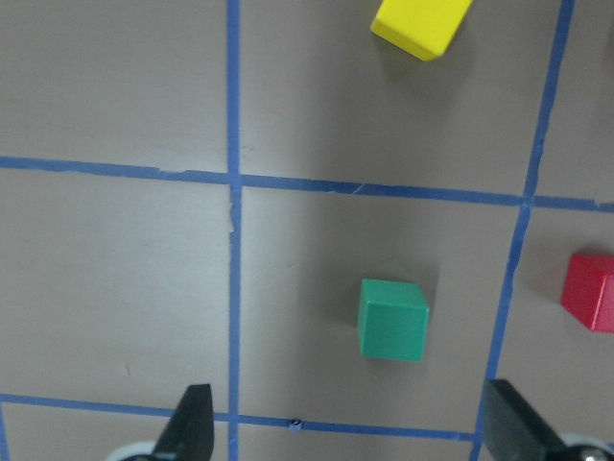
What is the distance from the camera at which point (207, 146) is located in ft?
1.30

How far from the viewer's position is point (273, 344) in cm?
44.3

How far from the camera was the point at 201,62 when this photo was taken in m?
0.38

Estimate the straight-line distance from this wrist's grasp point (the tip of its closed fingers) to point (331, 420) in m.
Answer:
0.33

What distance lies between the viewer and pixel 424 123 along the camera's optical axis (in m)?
0.38

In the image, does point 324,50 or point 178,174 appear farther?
point 178,174

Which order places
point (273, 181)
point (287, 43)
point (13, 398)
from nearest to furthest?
point (287, 43) < point (273, 181) < point (13, 398)

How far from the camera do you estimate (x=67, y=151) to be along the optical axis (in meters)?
0.40

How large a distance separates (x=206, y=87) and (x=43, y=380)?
348mm

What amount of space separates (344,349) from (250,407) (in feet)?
0.39

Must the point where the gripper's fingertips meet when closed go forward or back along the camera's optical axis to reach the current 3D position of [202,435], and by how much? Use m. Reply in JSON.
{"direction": "back", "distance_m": 0.028}

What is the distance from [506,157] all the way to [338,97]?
15.6 centimetres

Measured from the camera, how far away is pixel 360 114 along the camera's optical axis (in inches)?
15.13

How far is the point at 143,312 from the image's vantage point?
1.441 feet

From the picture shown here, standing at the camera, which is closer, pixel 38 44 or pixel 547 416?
pixel 38 44

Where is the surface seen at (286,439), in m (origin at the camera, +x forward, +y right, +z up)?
(0.471, -0.026, -0.223)

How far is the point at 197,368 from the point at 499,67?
1.306 ft

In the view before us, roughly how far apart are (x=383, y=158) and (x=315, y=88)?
8.5cm

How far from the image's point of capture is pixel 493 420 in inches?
5.41

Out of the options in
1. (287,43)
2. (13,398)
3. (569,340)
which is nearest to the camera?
(287,43)

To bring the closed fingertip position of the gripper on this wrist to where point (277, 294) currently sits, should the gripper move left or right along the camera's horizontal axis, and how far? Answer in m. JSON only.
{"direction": "left", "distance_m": 0.044}

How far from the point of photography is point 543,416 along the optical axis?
45.4 cm

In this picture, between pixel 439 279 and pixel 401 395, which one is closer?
pixel 439 279

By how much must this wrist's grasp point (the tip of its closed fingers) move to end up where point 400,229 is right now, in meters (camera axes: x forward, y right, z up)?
(0.248, 0.070, 0.059)

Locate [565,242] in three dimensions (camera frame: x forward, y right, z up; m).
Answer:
(0.408, 0.234, -0.012)

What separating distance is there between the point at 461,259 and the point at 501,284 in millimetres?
46

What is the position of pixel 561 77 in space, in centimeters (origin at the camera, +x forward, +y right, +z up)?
(37.1, 21.0, 12.8)
